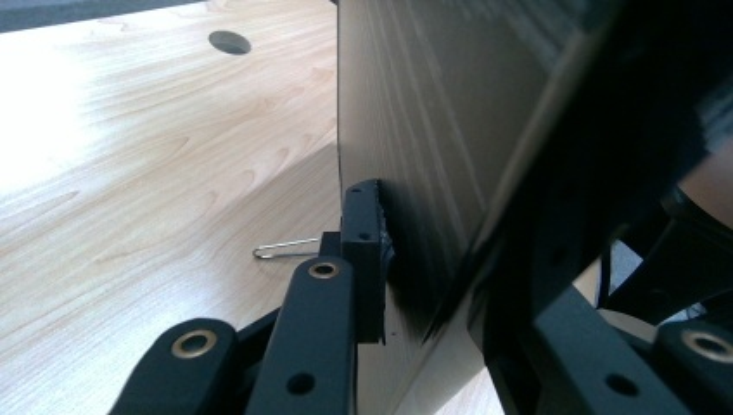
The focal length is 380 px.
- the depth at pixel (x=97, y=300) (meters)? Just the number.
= 0.234
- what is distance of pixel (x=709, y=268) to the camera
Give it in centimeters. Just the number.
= 42.0
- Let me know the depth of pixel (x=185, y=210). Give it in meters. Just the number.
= 0.295
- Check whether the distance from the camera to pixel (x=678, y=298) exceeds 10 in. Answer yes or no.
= Yes
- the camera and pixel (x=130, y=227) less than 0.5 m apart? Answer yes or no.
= Yes
